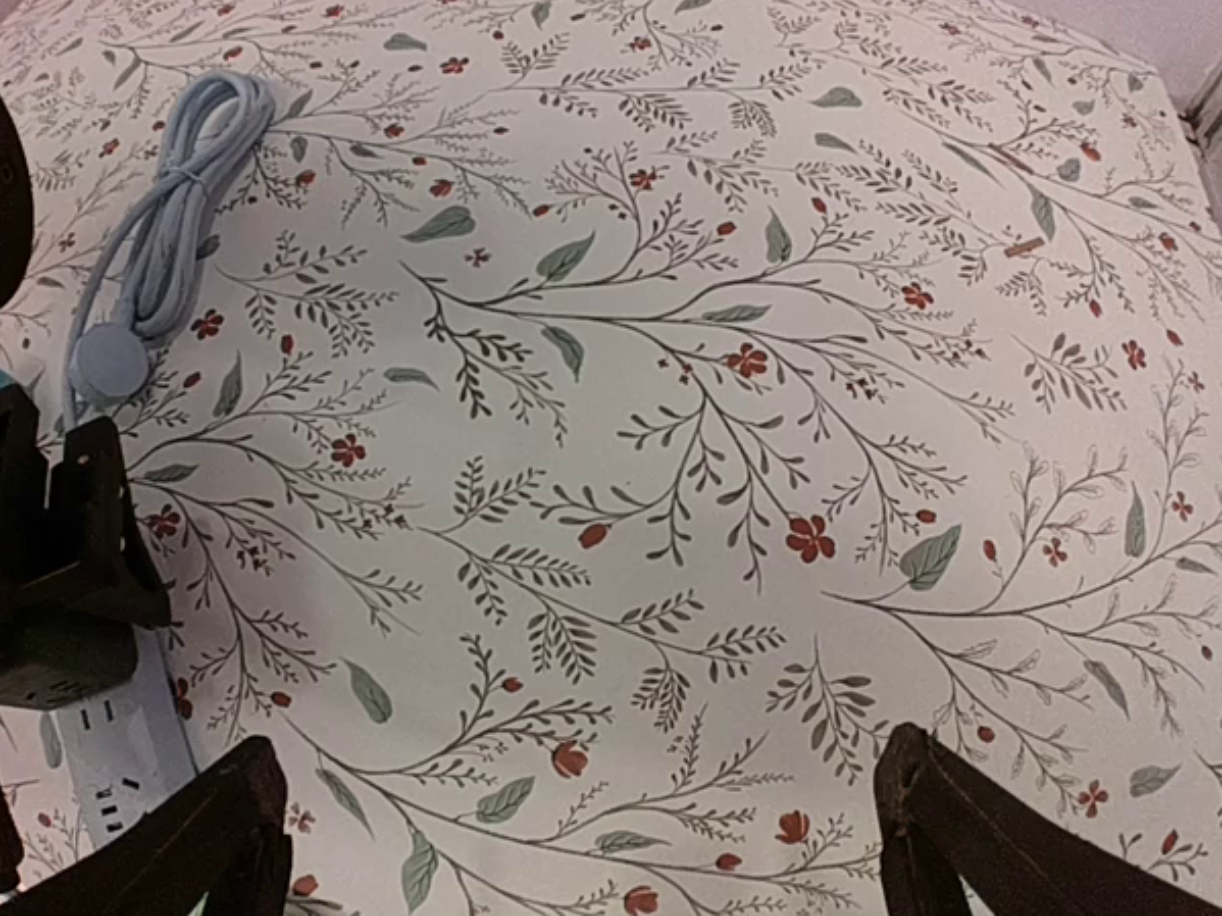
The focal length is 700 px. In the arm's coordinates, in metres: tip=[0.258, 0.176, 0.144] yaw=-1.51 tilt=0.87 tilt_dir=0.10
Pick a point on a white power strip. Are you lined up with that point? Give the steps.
White power strip: at (123, 737)
Going straight down, the gripper lands at: (599, 749)
Error right in the picture ≈ -0.167 m
Error up in the picture ≈ -0.008 m
Picture right, in the arm's axes = (cos(yaw), sin(yaw)) = (cos(-1.51), sin(-1.51)) = (0.061, -0.998)
Picture up, in the arm's axes = (-sin(yaw), cos(yaw)) = (0.998, 0.061)
Move = error right × picture right + error up × picture up = -0.167 × (0.061, -0.998) + (-0.008) × (0.998, 0.061) = (-0.018, 0.166) m
Target = tip + move = (0.258, 0.176) + (-0.018, 0.166) = (0.240, 0.342) m
Length of the move = √((-0.018)² + 0.166²) = 0.167 m
Lined up (within 0.02 m)? 0.167 ≥ 0.02, so no
